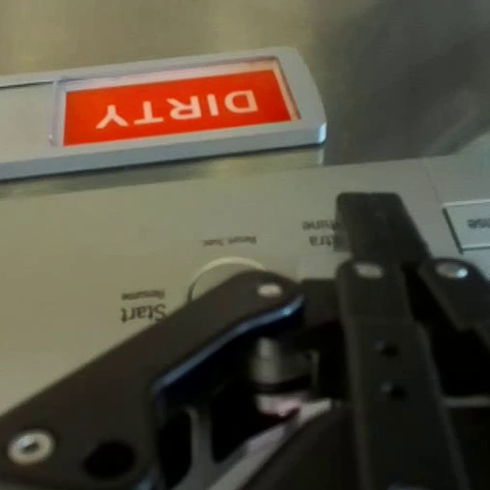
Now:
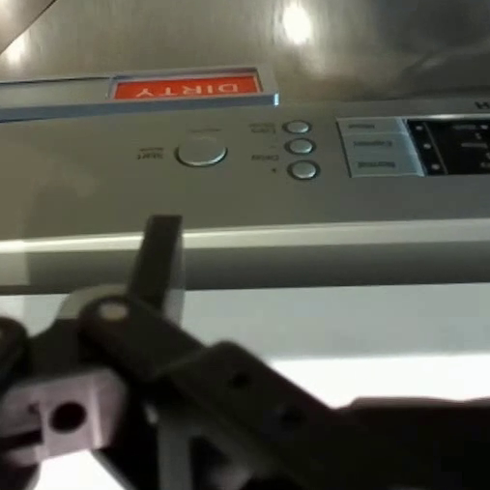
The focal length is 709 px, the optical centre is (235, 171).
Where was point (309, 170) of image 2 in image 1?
hidden
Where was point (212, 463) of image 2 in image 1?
on the gripper
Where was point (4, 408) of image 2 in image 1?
on the gripper
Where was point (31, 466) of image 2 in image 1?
on the gripper
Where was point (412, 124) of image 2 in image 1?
out of view
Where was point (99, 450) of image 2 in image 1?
on the gripper
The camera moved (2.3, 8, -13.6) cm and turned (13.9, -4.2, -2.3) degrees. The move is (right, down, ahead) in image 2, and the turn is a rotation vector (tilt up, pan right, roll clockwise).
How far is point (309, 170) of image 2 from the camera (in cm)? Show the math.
Same point in image 1: hidden, so can't triangulate
Depth by eye ~ 28.1 cm
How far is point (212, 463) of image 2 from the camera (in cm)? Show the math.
Same point in image 1: it moves with the camera, so can't triangulate
Depth by eye ~ 9.8 cm
